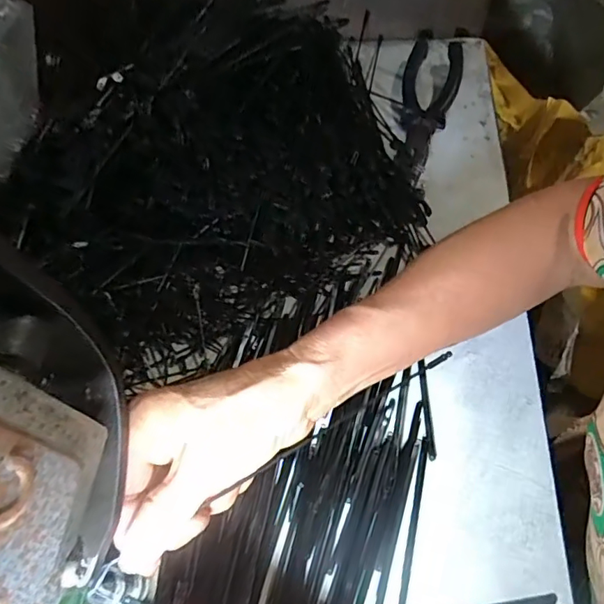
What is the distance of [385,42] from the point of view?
53.3cm

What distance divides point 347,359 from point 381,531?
0.11 metres

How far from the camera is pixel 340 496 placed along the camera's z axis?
0.31 metres

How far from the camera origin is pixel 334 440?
328 millimetres

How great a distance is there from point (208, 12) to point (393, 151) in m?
0.24

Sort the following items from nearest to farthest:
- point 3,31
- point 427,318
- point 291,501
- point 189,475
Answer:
point 189,475
point 427,318
point 291,501
point 3,31

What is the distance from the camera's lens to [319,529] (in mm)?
302

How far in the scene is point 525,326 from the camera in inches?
13.36

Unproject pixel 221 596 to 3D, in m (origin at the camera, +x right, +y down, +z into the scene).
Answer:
(-0.040, 0.161, 0.298)

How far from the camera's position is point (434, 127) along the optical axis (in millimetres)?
443

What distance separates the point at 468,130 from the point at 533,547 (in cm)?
34.0

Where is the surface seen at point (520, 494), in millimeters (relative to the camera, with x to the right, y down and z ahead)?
(132, 115, 293)

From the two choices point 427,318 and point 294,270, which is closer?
point 427,318

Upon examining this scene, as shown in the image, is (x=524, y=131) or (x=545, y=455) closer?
(x=545, y=455)

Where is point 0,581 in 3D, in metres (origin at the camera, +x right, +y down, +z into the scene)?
(-0.072, 0.069, 0.145)

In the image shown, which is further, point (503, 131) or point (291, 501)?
point (503, 131)

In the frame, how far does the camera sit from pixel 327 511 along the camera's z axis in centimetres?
30.7

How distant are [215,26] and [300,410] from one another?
1.376ft

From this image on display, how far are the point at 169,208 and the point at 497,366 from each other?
0.26 meters

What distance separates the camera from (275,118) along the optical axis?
1.407ft

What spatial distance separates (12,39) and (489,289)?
36.6cm

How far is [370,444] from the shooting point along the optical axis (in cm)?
32.4

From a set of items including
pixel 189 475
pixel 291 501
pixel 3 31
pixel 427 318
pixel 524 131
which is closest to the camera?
pixel 189 475
